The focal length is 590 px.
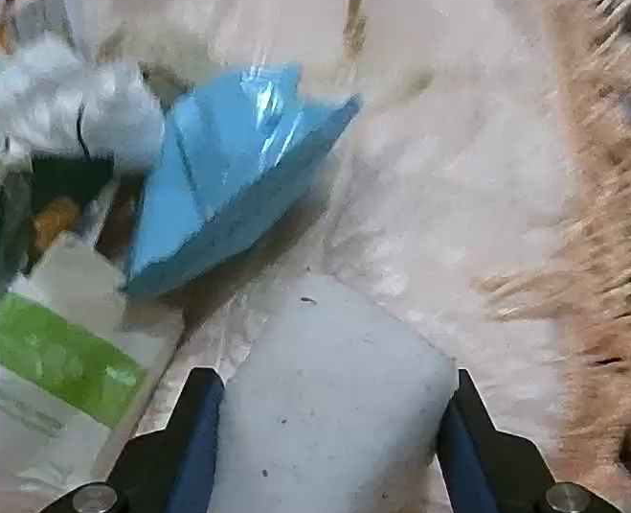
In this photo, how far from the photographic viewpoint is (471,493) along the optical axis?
0.286 feet

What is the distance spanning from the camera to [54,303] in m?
0.166

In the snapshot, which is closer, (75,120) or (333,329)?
(333,329)

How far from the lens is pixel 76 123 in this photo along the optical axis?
8.23 inches

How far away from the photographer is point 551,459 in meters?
0.132

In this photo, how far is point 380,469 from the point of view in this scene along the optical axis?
0.097 metres

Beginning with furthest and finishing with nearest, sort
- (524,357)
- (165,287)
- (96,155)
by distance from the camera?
(96,155)
(165,287)
(524,357)

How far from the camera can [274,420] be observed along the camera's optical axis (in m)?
0.105

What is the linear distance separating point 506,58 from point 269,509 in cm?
18.4

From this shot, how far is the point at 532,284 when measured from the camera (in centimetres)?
15.9

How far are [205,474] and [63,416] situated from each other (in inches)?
3.26

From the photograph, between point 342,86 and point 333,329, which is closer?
point 333,329

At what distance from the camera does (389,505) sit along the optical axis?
0.346 ft

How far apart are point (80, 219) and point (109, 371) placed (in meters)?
0.054

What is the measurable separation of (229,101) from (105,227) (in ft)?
0.219

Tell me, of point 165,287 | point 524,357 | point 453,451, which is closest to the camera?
point 453,451

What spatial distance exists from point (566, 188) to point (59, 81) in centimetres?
18.7

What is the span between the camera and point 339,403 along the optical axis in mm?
102

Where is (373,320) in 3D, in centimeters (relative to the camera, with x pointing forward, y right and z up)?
(10.8, 1.1, -1.2)

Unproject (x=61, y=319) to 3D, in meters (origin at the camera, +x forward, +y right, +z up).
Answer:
(0.166, -0.076, -0.019)

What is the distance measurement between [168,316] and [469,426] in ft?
0.389

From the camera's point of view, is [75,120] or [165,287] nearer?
[165,287]

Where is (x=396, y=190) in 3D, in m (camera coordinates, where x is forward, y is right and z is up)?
(0.190, 0.026, 0.021)
